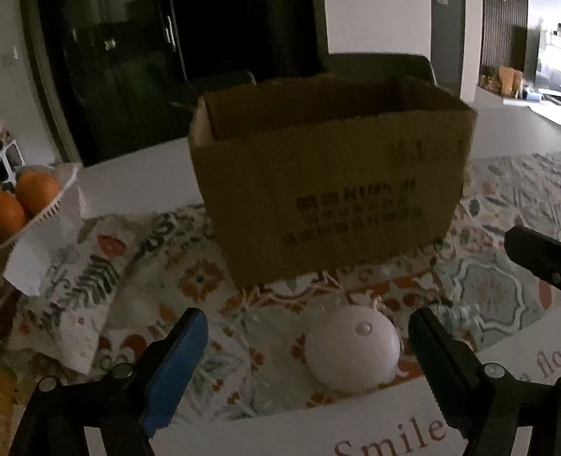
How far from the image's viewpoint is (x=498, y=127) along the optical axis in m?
0.511

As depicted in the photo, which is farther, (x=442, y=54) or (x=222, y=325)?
(x=442, y=54)

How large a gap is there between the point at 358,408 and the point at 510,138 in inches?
24.07

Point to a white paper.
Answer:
(40,251)

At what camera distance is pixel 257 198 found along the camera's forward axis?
0.214 meters

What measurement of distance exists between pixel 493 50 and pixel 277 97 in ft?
9.577

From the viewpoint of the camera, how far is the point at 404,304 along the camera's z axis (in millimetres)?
237

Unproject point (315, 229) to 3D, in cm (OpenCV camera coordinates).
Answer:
(2.9, 0.1, 24.3)

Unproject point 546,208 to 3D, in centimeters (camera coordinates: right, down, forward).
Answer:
(38.0, -3.1, 29.4)

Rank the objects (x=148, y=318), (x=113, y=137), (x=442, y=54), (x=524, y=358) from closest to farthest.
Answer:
(x=524, y=358) < (x=148, y=318) < (x=113, y=137) < (x=442, y=54)

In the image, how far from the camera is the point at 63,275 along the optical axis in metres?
0.234

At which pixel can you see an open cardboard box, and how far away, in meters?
(330, 175), 0.209 meters

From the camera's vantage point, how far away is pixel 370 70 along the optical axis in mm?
747

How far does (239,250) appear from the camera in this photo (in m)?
0.245

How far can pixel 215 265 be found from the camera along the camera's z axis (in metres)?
0.308

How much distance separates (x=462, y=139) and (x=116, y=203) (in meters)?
0.498

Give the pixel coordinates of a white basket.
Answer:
[50, 205]

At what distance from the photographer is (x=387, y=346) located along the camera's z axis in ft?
0.597

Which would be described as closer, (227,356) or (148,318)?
(227,356)

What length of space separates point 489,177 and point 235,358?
0.426m
